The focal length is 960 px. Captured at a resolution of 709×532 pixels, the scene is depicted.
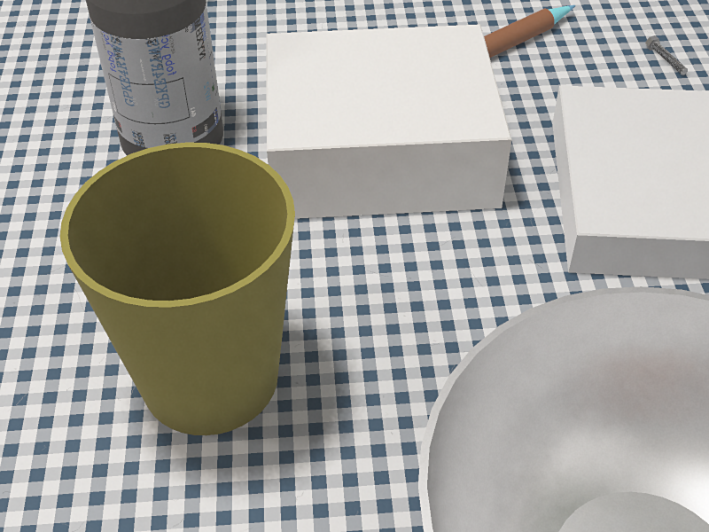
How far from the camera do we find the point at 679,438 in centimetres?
40.5

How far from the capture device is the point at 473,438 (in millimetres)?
380

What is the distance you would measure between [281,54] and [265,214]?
0.536 feet

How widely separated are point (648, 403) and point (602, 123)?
17.9 centimetres

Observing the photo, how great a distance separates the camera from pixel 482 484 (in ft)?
1.249

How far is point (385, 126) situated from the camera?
0.491 meters

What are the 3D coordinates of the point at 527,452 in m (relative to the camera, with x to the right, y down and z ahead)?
(0.072, 0.077, 0.398)

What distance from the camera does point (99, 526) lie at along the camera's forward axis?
39.6 cm

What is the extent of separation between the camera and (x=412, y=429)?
16.80 inches

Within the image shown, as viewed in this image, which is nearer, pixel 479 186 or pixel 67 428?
pixel 67 428

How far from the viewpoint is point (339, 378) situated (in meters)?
0.446

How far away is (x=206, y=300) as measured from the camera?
1.121ft

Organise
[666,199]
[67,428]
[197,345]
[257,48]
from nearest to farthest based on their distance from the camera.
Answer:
[197,345] → [67,428] → [666,199] → [257,48]

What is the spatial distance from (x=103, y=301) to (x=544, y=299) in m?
0.226

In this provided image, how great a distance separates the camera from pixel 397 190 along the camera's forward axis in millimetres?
505

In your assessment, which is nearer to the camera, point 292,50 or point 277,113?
point 277,113

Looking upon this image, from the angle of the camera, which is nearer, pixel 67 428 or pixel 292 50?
pixel 67 428

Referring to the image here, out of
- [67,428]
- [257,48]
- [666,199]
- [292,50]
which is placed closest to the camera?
[67,428]

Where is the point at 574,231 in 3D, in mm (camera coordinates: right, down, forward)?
(109, -17, 475)

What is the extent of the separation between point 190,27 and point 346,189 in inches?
4.51

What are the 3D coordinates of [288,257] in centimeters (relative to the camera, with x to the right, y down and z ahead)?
(-2.6, -0.3, 37.2)

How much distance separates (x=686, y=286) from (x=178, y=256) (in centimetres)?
25.1

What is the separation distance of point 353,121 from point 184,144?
12.0cm
